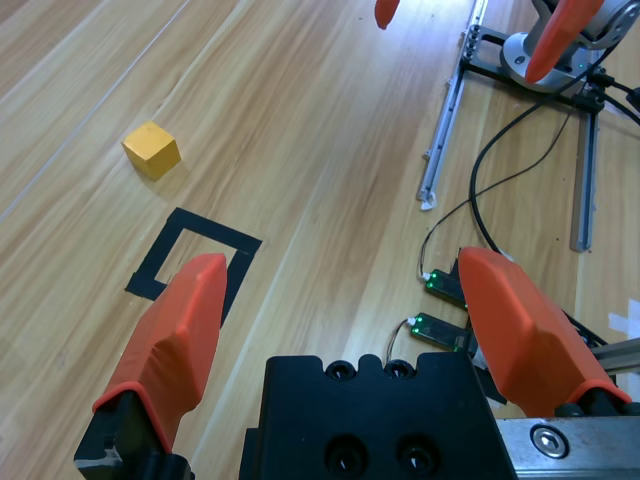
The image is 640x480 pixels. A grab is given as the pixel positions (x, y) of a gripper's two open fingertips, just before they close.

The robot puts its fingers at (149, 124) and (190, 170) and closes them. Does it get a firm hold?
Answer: Yes

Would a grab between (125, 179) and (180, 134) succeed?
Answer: Yes

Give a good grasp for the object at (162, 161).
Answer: [[131, 173], [178, 143]]

